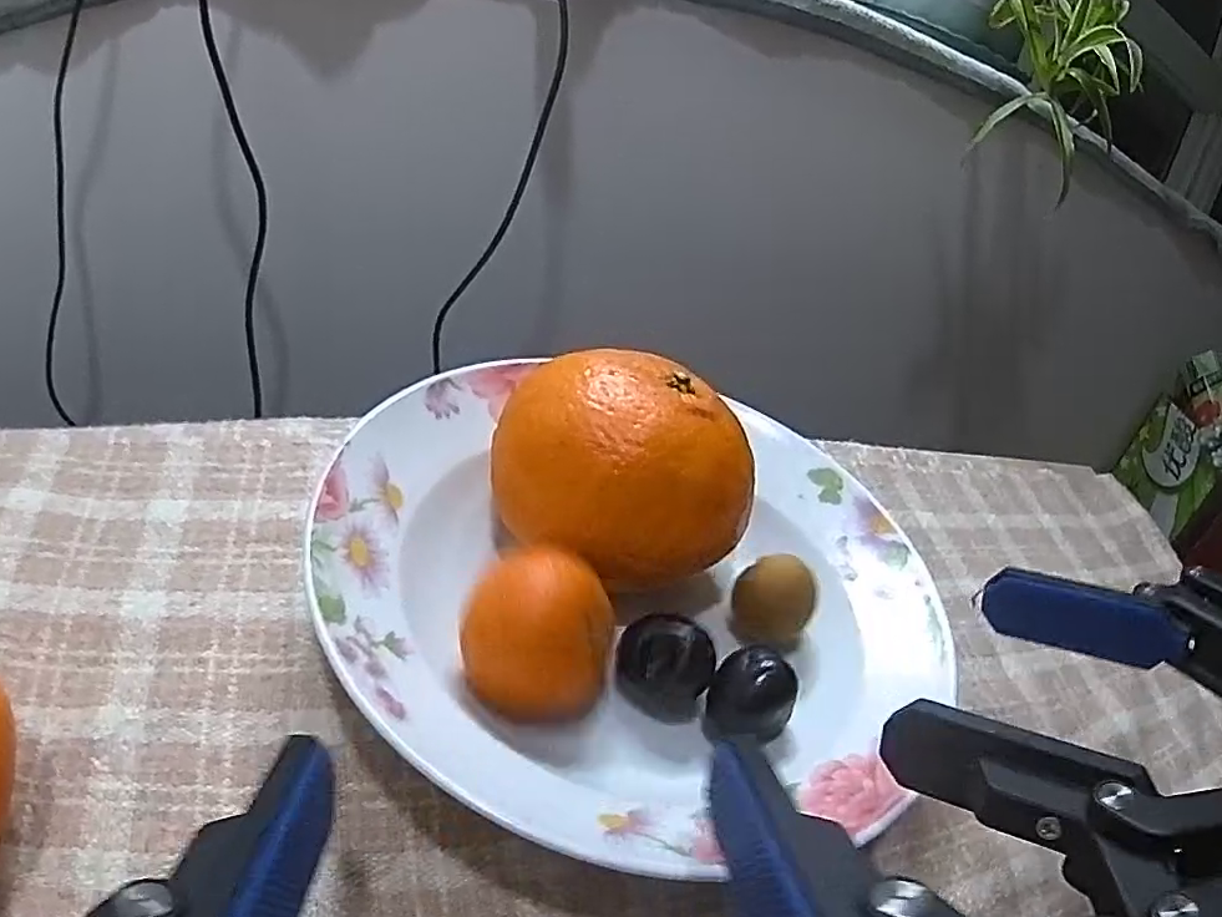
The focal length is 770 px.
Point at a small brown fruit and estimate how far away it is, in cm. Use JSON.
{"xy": [772, 598], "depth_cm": 20.3}
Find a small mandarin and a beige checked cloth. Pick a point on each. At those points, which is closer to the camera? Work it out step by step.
Small mandarin: at (537, 632), depth ≈ 16.6 cm
Beige checked cloth: at (101, 572), depth ≈ 19.2 cm
Compare the depths: 16.6 < 19.2
Closer to the camera: small mandarin
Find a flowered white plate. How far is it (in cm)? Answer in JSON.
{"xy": [411, 497], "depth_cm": 20.8}
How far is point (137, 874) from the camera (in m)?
0.139
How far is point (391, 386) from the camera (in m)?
0.459
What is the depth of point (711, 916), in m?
0.159
